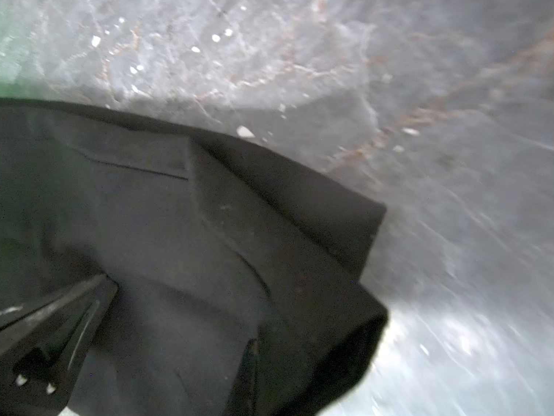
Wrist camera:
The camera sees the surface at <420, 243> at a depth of 0.11 meters.
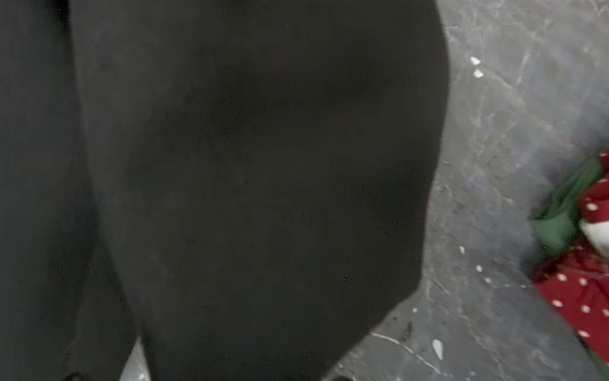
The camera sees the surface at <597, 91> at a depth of 0.29 meters.
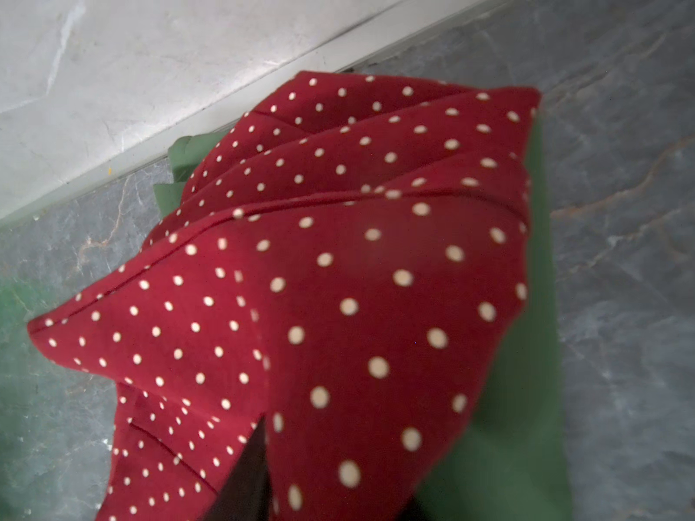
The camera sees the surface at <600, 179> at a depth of 0.12 meters.
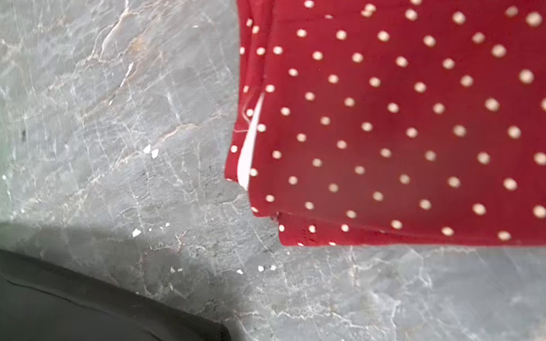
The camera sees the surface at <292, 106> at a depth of 0.16 meters.
